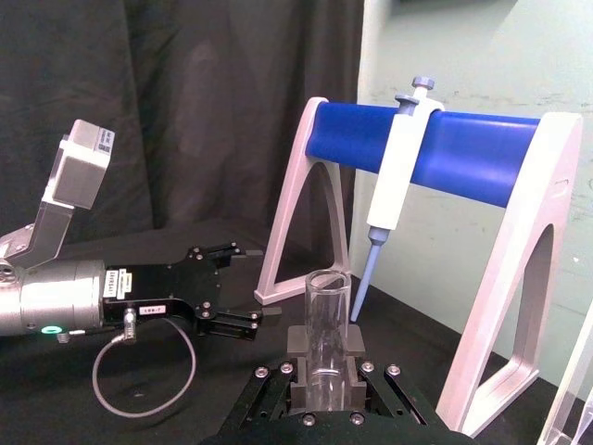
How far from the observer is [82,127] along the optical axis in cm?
22.1

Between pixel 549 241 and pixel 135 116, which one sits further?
pixel 135 116

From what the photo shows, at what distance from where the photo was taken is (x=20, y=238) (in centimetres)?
25.2

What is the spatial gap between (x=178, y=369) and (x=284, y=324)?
0.469 ft

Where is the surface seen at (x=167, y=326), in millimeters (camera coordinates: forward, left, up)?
(446, 158, -127)

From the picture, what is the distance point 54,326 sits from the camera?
10.95 inches

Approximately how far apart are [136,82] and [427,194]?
627 millimetres

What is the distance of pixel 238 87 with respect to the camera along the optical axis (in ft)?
2.380

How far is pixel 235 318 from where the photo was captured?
1.041 ft

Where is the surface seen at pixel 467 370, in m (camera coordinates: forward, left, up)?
(0.291, -0.138, -0.118)

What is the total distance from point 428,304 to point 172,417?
70.6 centimetres

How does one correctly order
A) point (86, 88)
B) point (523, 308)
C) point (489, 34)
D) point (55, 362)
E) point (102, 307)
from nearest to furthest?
point (102, 307), point (523, 308), point (55, 362), point (86, 88), point (489, 34)

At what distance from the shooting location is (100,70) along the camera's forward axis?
581mm

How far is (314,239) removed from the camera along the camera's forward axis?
1004 mm

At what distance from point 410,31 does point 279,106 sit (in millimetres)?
307

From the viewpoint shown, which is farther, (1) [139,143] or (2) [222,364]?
(1) [139,143]

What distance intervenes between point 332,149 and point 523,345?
0.293 metres

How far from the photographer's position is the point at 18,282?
0.263m

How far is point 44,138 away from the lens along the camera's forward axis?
57.3 centimetres

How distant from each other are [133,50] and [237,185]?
0.316 meters

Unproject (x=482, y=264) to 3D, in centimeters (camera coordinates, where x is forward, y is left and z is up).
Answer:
(75.4, -38.7, -8.6)

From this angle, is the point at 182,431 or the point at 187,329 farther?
the point at 187,329

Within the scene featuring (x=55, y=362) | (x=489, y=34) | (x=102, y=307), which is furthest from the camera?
(x=489, y=34)
